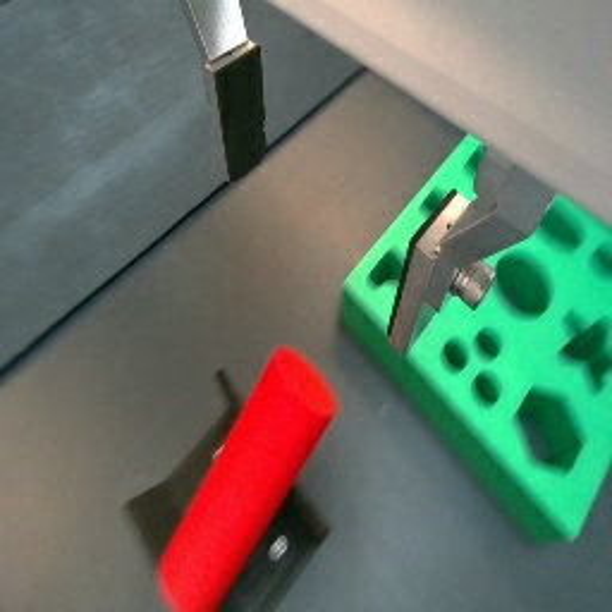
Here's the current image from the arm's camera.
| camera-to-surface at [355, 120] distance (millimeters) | 489 |
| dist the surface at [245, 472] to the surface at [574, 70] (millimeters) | 218 |
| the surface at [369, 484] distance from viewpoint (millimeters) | 330 |
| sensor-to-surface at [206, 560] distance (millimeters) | 245 |
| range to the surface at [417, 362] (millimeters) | 318 |
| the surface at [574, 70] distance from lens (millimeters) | 60 |
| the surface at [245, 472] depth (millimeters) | 233 |
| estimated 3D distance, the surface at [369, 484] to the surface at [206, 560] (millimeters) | 150 |
